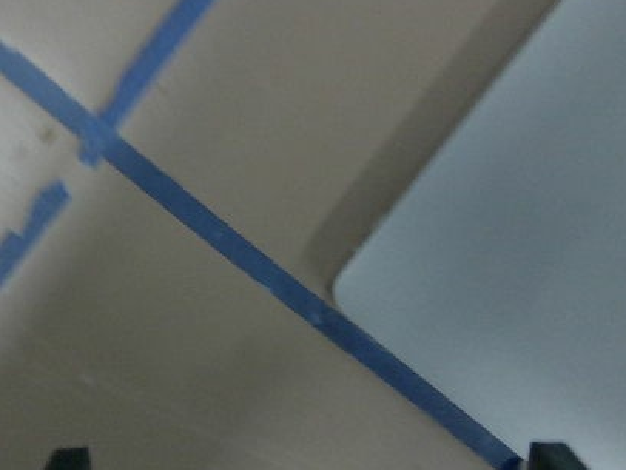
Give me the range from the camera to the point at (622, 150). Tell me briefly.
30.2 cm.
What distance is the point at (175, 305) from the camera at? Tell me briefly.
Estimated at 29.8 cm.
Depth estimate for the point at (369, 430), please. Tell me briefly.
31.5 cm or so.
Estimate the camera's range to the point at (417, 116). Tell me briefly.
Depth: 29.7 cm.
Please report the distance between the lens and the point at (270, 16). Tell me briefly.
Around 28.4 cm.
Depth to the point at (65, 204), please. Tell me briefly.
Around 28.6 cm.
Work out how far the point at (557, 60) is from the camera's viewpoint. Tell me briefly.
The point at (557, 60) sits about 29.4 cm away.
